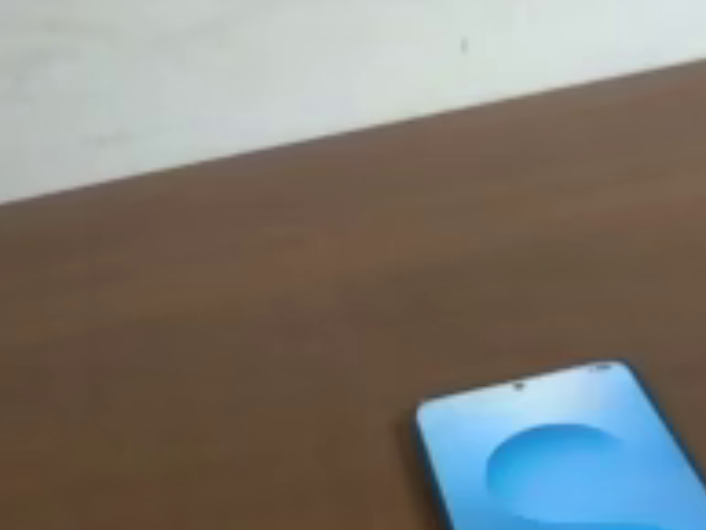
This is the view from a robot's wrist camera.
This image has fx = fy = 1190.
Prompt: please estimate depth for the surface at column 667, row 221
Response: It's 0.501 m away.

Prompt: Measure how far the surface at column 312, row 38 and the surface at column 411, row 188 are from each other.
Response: That's roughly 0.102 m.

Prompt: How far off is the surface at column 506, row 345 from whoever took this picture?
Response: Its depth is about 0.441 m.

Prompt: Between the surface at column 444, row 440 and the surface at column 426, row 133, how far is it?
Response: About 0.264 m.

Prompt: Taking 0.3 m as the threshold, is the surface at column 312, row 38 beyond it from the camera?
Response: Yep.

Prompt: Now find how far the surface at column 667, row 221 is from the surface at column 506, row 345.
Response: It comes to 0.106 m.

